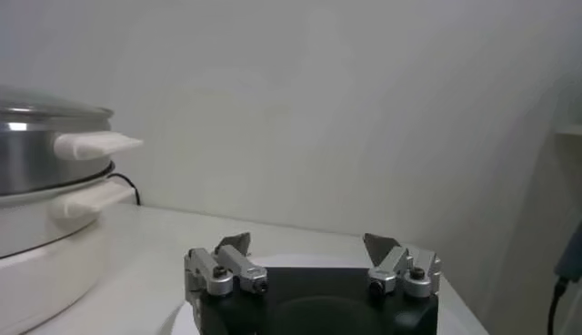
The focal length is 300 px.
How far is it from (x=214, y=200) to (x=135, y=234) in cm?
17.4

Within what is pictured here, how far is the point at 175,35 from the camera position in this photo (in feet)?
2.004

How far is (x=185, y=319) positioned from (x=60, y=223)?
0.528ft

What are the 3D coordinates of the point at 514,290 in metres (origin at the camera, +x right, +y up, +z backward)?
(0.471, -0.261, -0.632)

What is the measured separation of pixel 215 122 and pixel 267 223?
0.246 m

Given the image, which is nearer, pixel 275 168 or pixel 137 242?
pixel 137 242

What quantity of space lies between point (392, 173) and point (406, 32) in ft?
0.892

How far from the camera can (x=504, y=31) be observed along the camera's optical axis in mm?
541

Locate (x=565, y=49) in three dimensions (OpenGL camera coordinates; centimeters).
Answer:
(49.2, 21.6, -53.8)

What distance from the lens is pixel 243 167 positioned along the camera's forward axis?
64.4 cm

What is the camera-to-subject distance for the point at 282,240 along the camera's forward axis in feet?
1.916

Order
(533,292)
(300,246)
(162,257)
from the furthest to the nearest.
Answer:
1. (533,292)
2. (300,246)
3. (162,257)

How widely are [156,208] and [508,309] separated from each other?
31.82 inches

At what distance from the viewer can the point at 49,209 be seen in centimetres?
28.5

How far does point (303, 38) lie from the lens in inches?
22.84

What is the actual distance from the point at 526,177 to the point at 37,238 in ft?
2.534

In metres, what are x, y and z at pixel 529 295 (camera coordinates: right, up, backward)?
(0.501, -0.269, -0.629)

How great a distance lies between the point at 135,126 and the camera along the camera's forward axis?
65.4cm

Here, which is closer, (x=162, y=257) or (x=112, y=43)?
(x=162, y=257)

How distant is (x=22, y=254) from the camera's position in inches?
10.92

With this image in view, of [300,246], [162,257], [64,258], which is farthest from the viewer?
[300,246]

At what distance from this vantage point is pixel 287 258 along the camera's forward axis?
49.6cm

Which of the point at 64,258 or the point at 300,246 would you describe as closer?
the point at 64,258
